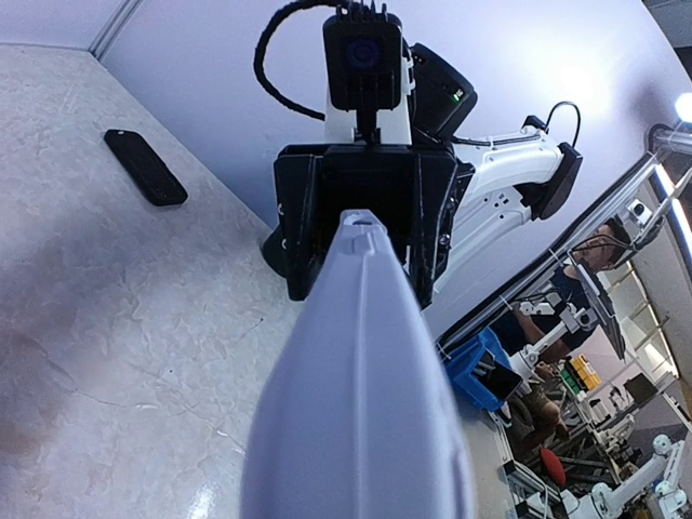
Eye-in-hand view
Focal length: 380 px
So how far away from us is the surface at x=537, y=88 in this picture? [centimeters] I'd say 62.4 cm.
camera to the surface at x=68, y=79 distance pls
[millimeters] Somewhere near 458 mm.
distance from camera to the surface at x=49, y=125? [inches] Close to 14.3 in.
